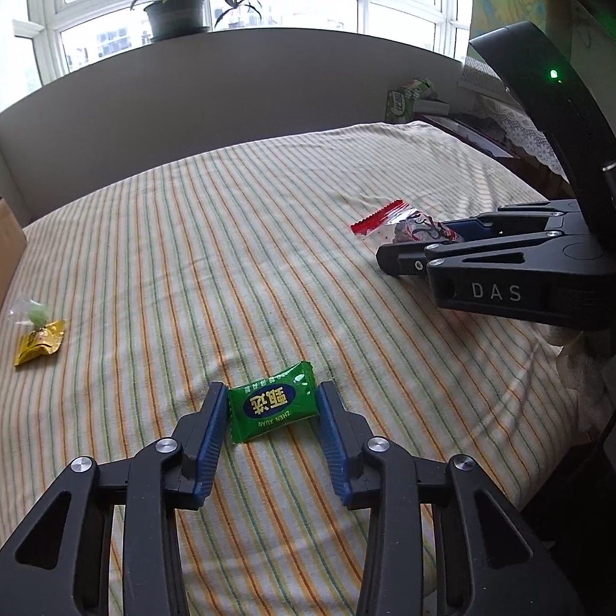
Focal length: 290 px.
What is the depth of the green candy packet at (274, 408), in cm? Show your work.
Real size ≈ 2.1 cm
Endpoints: (263, 379), (281, 426)
Size in the image = √((281 − 263)² + (426 − 379)²) = 50 px
Distance from the camera = focal length × real size / size in the image = 290 × 2.1 / 50 = 12.2 cm
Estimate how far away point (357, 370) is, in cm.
13.1
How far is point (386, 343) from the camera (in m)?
0.14
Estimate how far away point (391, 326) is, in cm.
14.4
